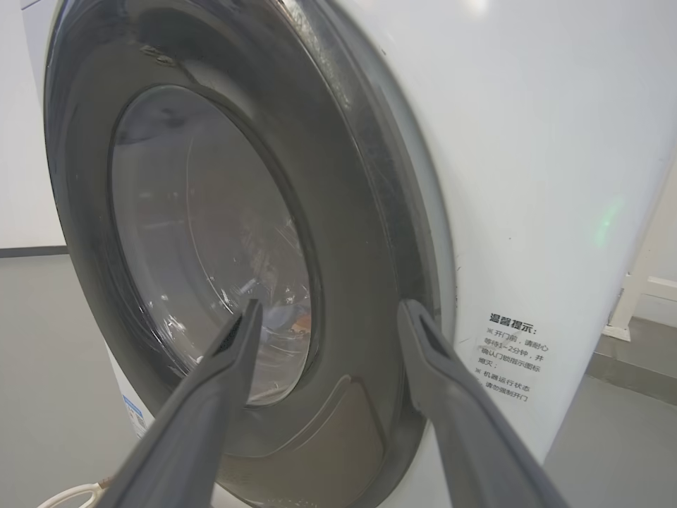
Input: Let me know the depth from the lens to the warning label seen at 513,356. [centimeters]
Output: I'd estimate 17 cm.
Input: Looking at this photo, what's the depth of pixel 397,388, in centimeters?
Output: It's 17 cm away.
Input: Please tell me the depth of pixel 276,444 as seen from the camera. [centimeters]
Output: About 25 cm.
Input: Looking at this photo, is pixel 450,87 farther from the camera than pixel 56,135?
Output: no
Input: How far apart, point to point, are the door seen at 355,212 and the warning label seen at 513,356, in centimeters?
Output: Looks like 11 cm.
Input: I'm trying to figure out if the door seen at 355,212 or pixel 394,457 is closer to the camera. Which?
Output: The door seen at 355,212 is closest.
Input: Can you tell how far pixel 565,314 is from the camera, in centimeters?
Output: It's 16 cm away.
